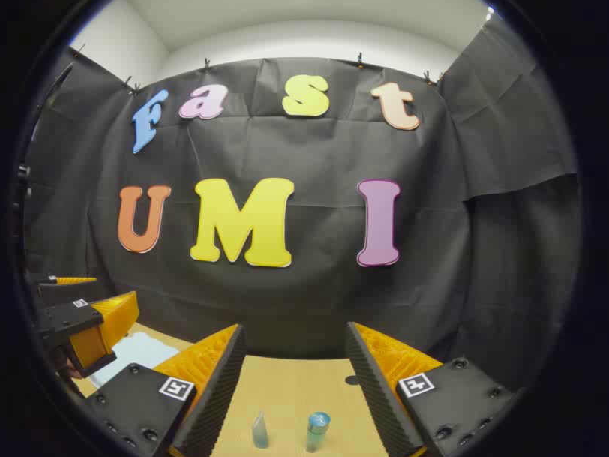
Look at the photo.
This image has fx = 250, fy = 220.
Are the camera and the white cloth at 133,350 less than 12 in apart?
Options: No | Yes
No
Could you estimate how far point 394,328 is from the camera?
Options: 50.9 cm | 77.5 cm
77.5 cm
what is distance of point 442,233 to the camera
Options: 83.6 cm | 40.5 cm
83.6 cm
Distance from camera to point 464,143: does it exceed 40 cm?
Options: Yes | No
Yes
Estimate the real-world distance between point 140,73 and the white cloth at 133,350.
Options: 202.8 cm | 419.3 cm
202.8 cm
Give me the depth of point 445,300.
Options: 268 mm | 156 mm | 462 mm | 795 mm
795 mm
